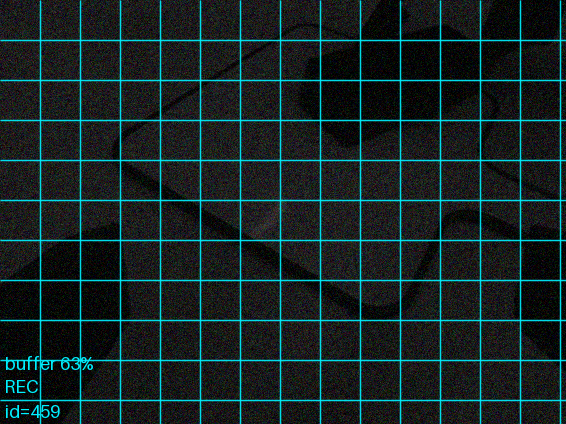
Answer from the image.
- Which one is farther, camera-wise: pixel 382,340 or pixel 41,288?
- Pixel 382,340
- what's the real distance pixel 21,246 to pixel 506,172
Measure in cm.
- 24.1 cm
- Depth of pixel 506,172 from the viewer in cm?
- 22.0 cm
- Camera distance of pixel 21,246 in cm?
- 16.5 cm
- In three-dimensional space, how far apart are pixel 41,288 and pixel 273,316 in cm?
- 10.3 cm
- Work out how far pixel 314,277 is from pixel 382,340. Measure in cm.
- 3.6 cm
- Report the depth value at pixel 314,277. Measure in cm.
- 16.5 cm
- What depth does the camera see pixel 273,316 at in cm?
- 15.6 cm
